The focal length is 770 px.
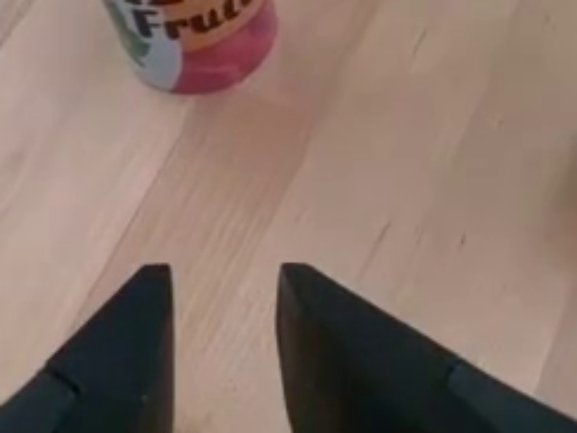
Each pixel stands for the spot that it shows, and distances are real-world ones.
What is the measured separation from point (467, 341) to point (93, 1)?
0.665ft

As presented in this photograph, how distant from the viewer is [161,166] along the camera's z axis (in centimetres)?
28.3

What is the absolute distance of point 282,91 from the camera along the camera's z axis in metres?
0.292

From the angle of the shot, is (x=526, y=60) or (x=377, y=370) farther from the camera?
(x=526, y=60)

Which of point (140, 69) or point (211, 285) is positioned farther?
point (140, 69)

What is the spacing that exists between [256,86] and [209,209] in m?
0.053

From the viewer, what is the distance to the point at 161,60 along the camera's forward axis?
273 mm

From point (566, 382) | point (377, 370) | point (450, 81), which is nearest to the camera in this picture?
point (377, 370)

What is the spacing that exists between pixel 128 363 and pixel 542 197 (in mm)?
217

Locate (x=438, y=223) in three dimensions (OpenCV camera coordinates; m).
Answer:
(0.048, 0.002, 0.265)

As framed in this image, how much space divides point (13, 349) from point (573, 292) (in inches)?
7.22

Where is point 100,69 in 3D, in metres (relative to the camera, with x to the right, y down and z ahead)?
(-0.077, -0.060, 0.303)

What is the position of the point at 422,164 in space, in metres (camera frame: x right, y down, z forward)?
(0.045, -0.018, 0.275)

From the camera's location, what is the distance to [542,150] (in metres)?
0.273

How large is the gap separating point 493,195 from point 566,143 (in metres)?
0.031

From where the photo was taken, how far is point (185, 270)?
26.6 cm

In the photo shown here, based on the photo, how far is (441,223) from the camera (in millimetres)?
265

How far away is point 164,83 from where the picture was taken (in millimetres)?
290

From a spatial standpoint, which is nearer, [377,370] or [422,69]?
[377,370]

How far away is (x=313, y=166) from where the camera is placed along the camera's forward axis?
0.911ft

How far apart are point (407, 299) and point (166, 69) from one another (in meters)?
0.118

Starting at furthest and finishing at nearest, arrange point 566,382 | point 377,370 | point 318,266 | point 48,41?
1. point 48,41
2. point 318,266
3. point 566,382
4. point 377,370

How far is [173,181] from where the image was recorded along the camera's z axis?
0.920 feet
